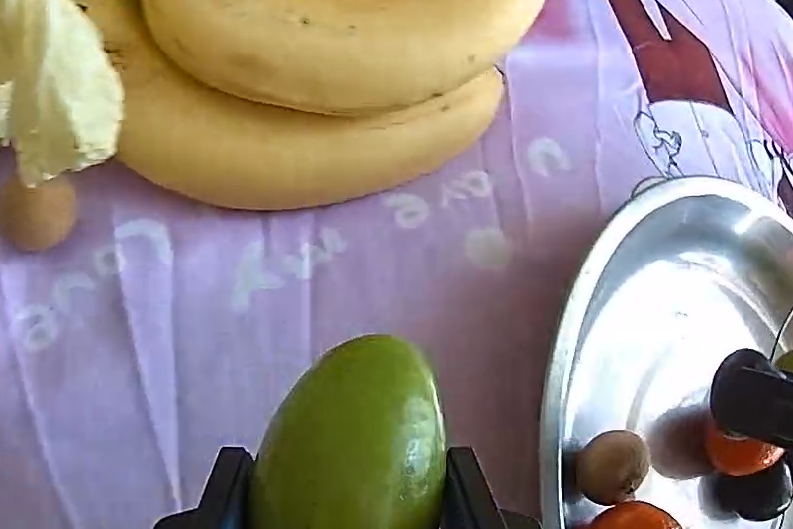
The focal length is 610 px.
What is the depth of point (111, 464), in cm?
16.8
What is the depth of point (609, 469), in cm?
18.7
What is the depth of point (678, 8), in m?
0.321
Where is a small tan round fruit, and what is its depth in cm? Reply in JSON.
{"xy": [616, 462], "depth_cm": 18.7}
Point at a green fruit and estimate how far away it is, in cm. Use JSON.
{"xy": [346, 488], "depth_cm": 10.2}
